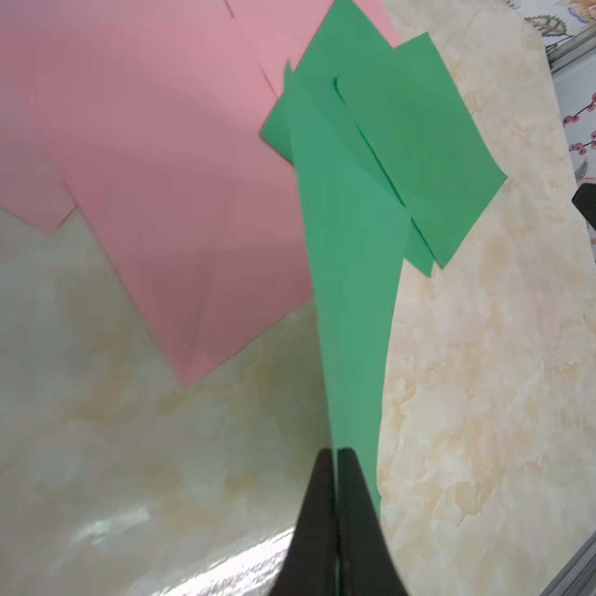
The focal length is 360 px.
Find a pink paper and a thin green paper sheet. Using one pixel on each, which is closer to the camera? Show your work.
Pink paper: at (148, 105), depth ≈ 21.2 cm
Thin green paper sheet: at (348, 42), depth ≈ 32.9 cm
Depths: 21.2 < 32.9
Closer: pink paper
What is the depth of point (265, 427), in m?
0.214
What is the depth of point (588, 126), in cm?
67.6
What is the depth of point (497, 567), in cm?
31.1
